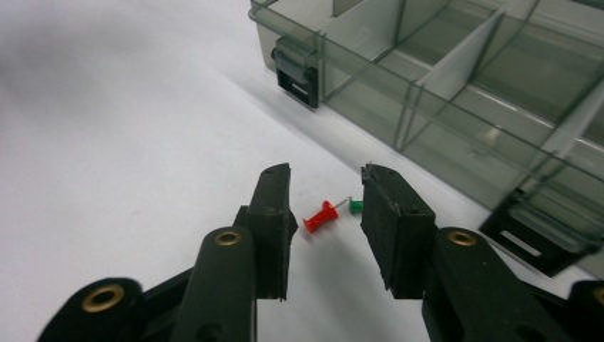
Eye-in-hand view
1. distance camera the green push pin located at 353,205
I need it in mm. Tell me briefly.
About 127 millimeters.
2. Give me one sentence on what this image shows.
A black two-fingered gripper is over a white surface with a red push pin and a partly hidden green one between its fingers, next to a clear compartment box with black latches.
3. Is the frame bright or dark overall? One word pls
Bright
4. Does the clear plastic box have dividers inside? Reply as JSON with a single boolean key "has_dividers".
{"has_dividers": true}
